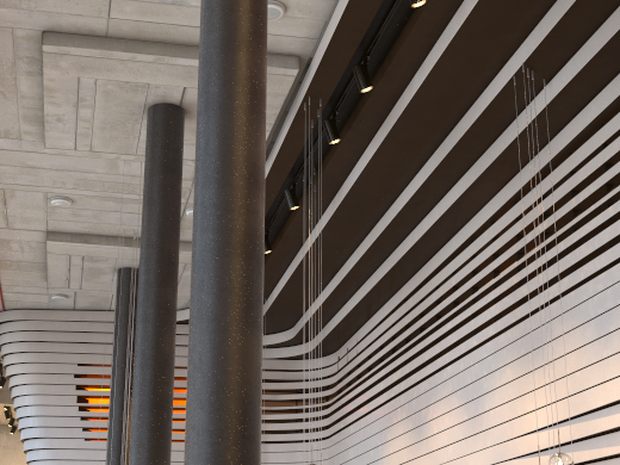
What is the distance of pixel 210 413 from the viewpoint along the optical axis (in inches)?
196

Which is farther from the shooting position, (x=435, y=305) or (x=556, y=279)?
(x=435, y=305)

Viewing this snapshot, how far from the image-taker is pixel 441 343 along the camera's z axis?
1208 cm

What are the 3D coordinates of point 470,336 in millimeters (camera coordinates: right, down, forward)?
(1715, 1129, 11490)

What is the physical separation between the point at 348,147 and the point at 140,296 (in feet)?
9.49

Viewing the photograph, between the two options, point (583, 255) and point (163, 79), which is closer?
point (583, 255)

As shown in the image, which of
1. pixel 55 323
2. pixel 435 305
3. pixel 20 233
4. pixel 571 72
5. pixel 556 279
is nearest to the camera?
pixel 571 72

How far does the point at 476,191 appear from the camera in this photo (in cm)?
1093

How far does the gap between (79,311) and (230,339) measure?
1329 cm

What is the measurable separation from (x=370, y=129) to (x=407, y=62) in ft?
4.53

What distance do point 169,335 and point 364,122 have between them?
2.94 m

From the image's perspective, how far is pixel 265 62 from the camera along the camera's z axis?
18.9 ft

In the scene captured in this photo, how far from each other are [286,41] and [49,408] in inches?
400

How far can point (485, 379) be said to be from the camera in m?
10.7

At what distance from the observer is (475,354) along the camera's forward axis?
36.4 ft

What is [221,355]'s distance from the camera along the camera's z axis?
506 centimetres

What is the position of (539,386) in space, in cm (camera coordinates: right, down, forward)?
(203, 138, 955)

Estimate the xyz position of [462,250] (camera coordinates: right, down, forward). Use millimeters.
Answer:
(1713, 216, 12144)

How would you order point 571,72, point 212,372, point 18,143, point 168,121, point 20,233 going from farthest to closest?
point 20,233 > point 18,143 > point 168,121 > point 571,72 > point 212,372

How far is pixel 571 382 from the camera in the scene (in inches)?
353

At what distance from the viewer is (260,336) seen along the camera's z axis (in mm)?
5226

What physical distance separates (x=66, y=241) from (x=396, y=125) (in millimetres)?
5794

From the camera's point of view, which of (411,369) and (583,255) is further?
(411,369)
